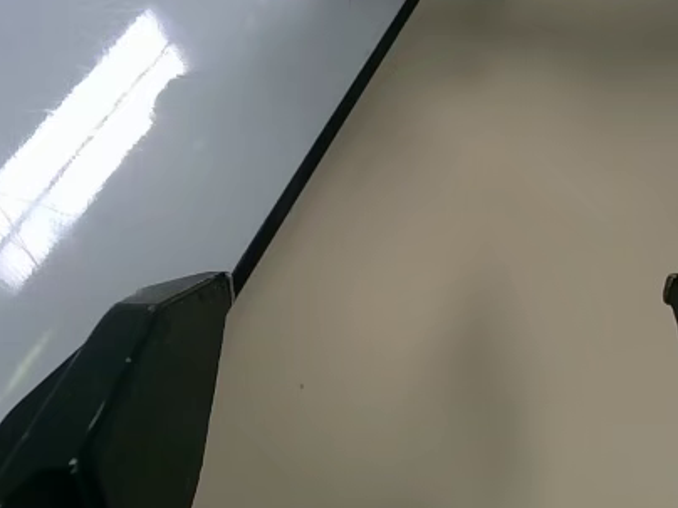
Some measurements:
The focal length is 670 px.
The point at (x=219, y=44) sits 20.6 cm from the camera.
From the lens, the point at (x=480, y=260) is about 19.5 cm away.
Of the point at (x=267, y=57) and the point at (x=467, y=373), the one in front from the camera's view is the point at (x=467, y=373).
Comparing the point at (x=64, y=67) and the point at (x=281, y=17), the smaller distance from the camera belongs to the point at (x=64, y=67).
